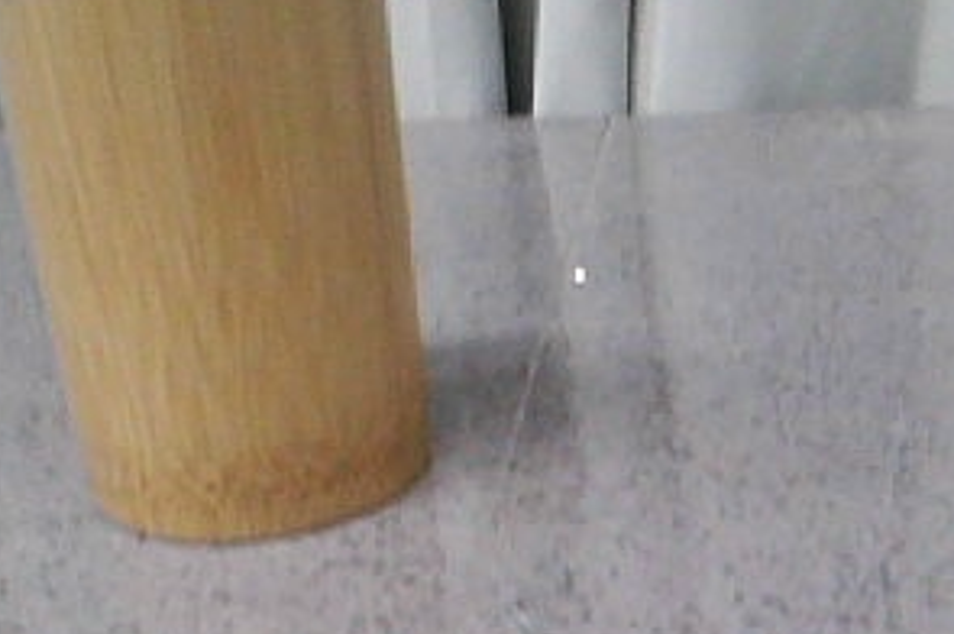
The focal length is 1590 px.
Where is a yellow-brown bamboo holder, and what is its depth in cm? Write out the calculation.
Location: (185, 21)
Opposite edges: (30, 218), (403, 176)
Size in the image = √((403 − 30)² + (218 − 176)²) = 375 px
Real size ≈ 7.5 cm
Depth = focal length × real size ÷ size in the image = 1590 × 7.5 ÷ 375 = 31.8 cm
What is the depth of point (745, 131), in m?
0.630
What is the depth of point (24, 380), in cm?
43.2
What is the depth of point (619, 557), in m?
0.329
